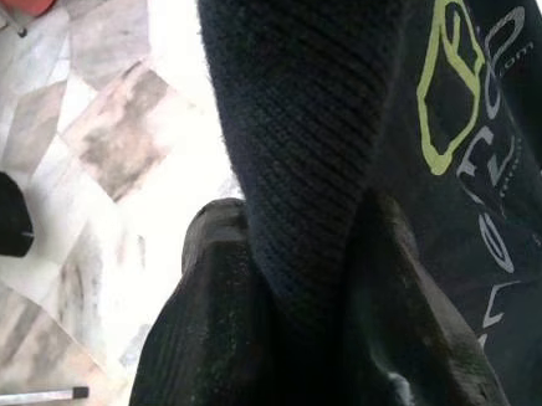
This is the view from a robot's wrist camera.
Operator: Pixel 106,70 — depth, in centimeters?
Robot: 126.3cm.
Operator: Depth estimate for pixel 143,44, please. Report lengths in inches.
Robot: 47.3in.
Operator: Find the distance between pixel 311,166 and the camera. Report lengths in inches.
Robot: 2.3in.
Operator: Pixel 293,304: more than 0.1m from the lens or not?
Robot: Nope.
